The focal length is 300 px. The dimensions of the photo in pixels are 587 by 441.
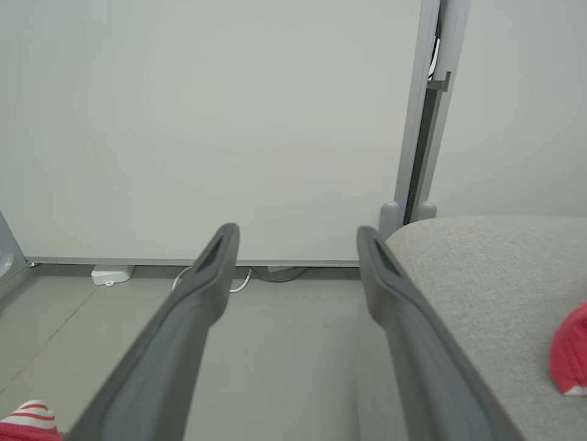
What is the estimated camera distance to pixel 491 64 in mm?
505

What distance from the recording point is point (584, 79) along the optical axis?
501 millimetres

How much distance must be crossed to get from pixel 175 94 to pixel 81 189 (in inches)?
12.89

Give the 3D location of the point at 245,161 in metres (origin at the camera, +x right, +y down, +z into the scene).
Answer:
(-0.100, -0.122, 0.624)

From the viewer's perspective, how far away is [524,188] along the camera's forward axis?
24.27 inches

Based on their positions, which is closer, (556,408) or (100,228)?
(556,408)

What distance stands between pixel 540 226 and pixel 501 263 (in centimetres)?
11.2

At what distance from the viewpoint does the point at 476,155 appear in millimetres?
589

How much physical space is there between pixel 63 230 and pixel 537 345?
0.916 m

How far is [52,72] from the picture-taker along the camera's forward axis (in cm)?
55.5

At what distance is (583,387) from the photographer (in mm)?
161

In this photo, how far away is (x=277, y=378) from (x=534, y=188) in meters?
0.657

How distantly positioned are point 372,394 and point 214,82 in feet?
1.797

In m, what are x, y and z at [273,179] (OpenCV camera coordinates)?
(-0.044, -0.088, 0.640)

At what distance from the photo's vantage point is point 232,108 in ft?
1.877

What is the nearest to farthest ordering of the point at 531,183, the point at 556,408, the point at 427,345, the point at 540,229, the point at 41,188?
the point at 427,345, the point at 556,408, the point at 540,229, the point at 531,183, the point at 41,188

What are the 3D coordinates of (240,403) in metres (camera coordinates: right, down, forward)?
(-0.093, 0.322, 0.523)

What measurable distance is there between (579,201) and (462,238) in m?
0.532

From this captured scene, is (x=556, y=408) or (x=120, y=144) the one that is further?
(x=120, y=144)

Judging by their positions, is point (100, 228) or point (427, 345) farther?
point (100, 228)

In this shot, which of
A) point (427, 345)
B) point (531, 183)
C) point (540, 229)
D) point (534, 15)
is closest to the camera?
point (427, 345)

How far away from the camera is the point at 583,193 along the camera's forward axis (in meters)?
0.611

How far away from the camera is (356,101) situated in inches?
21.81
